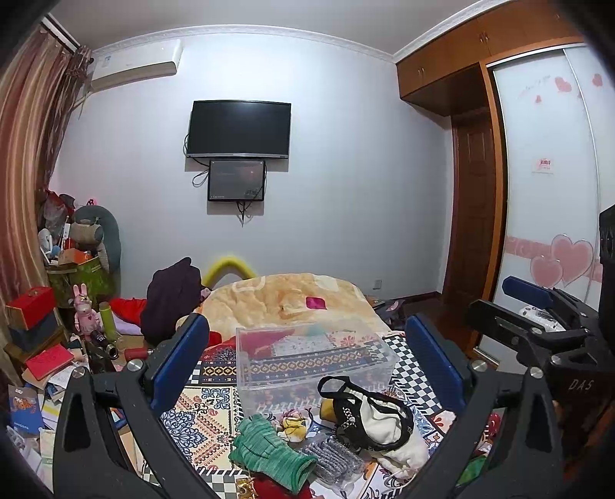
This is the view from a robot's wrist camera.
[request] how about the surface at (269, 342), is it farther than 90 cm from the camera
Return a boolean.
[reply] False
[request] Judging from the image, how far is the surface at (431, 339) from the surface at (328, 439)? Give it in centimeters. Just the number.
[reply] 26
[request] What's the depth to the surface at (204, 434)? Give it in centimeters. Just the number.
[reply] 24
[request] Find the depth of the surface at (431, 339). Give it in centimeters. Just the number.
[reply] 8
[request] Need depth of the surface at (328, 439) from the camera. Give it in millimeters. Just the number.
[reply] 232
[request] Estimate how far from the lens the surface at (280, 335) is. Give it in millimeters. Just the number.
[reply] 440
